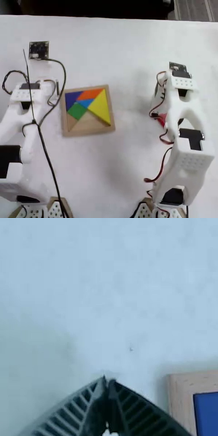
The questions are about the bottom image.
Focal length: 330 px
What's the distance to the spot at pixel (161, 352) from the camera position? Reply in plain English. Answer: About 155mm from the camera.
Less than 72mm from the camera: is that where the spot at pixel (208, 271) is? (Y/N) Answer: N
Is distance camera to the spot at pixel (174, 399) smaller than 370mm? (Y/N) Answer: Y
Tell me the distance from the camera to the spot at pixel (200, 282). Reply in plain English. Answer: Maybe 158mm.
How far would I have to move to get from the spot at pixel (174, 399) to the spot at pixel (5, 430) in a straight line? Reply in plain English. Answer: Estimated: 80mm.
